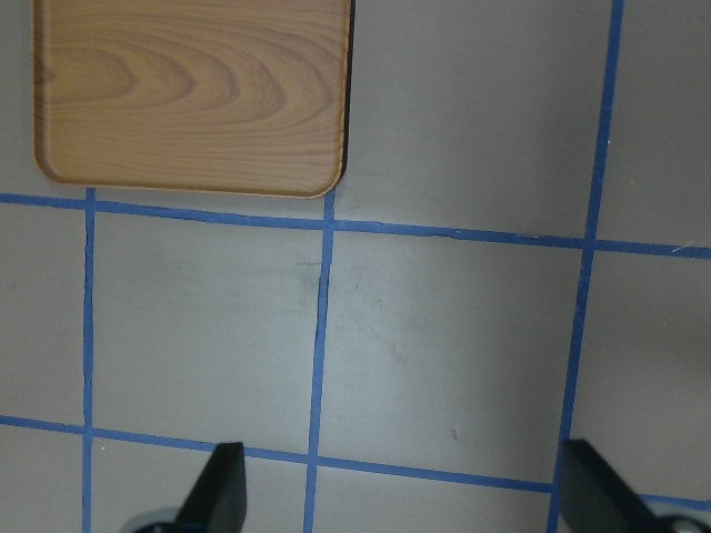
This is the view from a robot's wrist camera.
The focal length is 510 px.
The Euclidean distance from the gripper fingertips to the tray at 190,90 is 0.433 m.
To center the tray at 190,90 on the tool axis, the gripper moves 0.172 m left and 0.191 m up.
